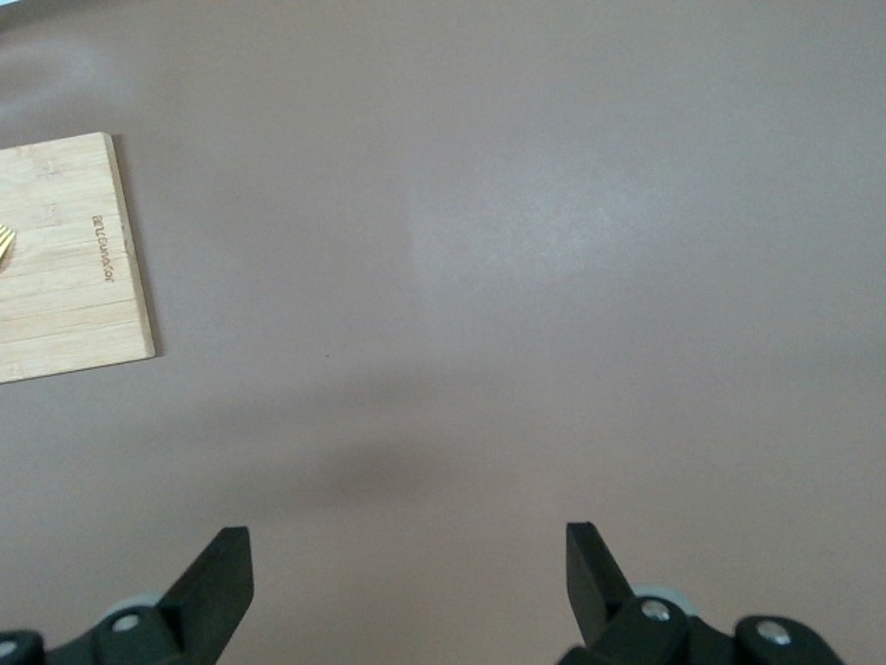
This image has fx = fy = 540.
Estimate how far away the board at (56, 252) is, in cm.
54.9
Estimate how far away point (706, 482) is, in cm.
56.8
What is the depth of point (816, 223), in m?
0.545
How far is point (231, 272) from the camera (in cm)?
56.4
